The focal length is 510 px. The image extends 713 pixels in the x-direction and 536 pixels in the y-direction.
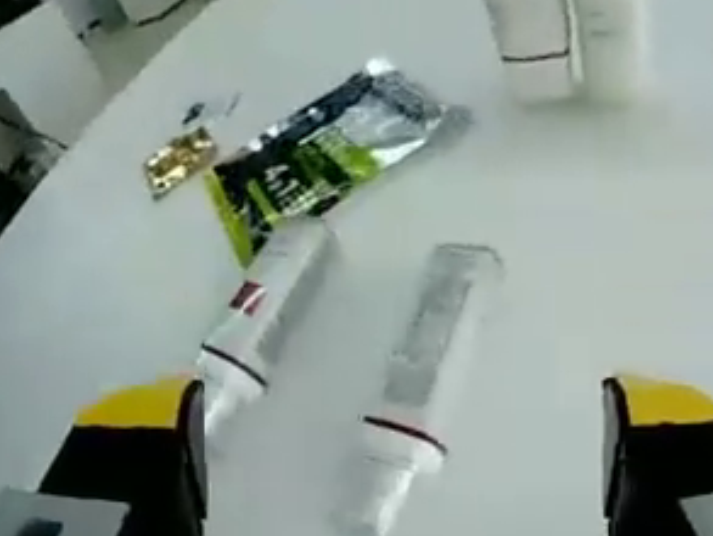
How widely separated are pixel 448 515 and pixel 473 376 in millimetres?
57

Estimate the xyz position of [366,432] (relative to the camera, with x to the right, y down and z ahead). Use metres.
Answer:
(0.002, 0.057, 0.173)

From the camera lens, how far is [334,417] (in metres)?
0.21

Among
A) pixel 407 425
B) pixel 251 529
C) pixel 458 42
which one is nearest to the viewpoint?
pixel 407 425

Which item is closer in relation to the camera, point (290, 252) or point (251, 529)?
point (251, 529)

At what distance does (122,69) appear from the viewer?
287.1cm

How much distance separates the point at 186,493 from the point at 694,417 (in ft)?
0.31

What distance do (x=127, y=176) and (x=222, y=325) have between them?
0.810 feet

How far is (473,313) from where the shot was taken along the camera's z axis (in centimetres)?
18.9

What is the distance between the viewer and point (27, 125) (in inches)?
63.97

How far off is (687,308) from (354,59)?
0.31 m

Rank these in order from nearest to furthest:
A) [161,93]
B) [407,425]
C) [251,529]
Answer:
[407,425] → [251,529] → [161,93]

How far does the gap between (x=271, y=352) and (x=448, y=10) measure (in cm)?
31.1

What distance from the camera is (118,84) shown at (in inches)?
106.84

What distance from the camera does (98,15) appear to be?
3640 mm

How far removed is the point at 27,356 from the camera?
0.31 meters

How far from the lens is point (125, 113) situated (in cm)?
49.7

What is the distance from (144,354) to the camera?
0.894 ft

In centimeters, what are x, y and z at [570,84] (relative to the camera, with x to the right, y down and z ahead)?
(12.3, -10.2, 26.2)

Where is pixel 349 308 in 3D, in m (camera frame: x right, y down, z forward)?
(-0.004, 0.019, 0.242)

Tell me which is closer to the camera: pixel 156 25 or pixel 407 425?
pixel 407 425

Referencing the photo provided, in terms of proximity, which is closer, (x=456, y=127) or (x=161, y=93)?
(x=456, y=127)

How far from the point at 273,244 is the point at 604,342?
154 mm
